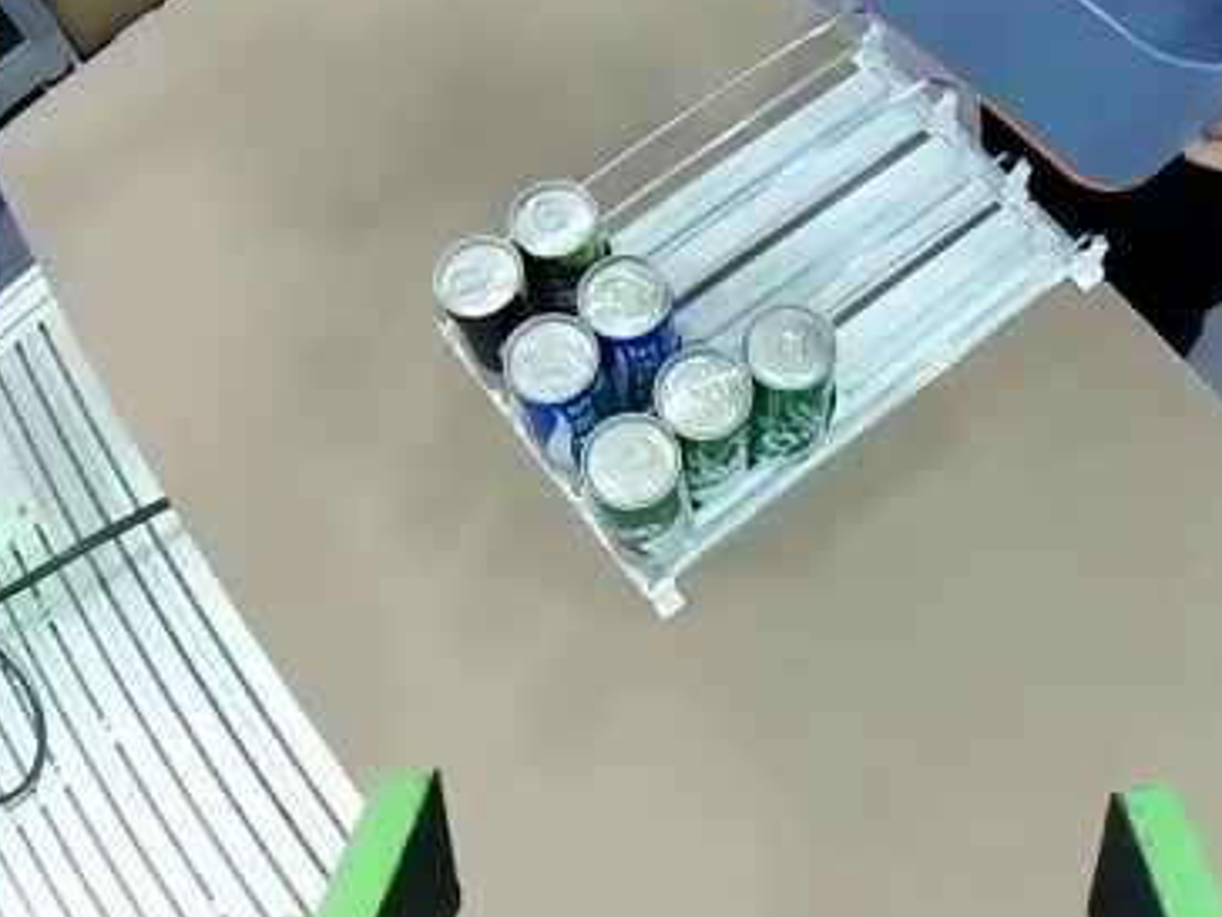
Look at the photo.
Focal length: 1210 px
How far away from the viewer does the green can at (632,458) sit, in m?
0.619 m

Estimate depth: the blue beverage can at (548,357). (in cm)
63.4 cm

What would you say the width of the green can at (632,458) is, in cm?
4.8 cm

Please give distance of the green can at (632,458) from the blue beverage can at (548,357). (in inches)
2.9 in

